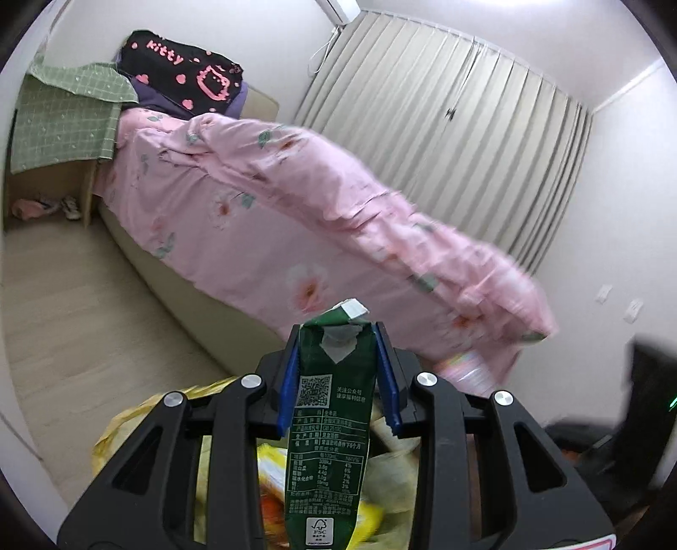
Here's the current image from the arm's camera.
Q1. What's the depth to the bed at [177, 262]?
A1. 27.7 in

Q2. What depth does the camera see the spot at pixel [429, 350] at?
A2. 18.9 in

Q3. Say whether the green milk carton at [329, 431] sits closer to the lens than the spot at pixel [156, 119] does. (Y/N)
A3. Y

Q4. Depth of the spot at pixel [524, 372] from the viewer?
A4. 49.2 in

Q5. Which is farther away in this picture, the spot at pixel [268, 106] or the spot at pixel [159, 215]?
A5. The spot at pixel [268, 106]

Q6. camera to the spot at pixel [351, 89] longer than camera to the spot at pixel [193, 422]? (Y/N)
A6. Y

